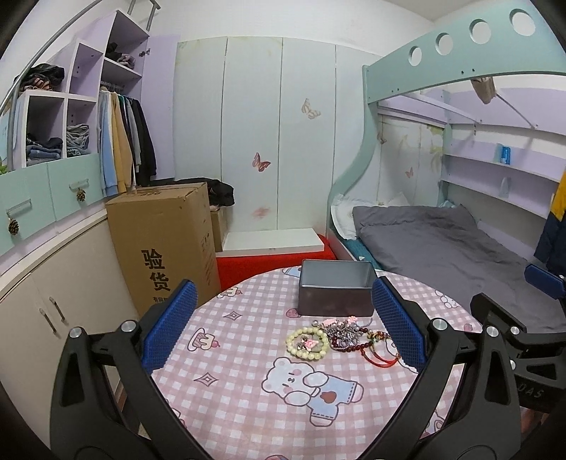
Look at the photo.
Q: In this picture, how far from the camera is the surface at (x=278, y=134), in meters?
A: approximately 1.42 meters
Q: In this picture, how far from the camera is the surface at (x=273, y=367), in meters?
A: approximately 0.26 meters
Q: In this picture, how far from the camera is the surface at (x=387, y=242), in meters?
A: approximately 1.10 meters
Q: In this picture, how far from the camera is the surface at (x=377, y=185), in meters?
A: approximately 1.61 meters
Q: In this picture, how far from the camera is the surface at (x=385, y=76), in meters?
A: approximately 1.06 meters
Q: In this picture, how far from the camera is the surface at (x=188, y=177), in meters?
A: approximately 1.42 meters
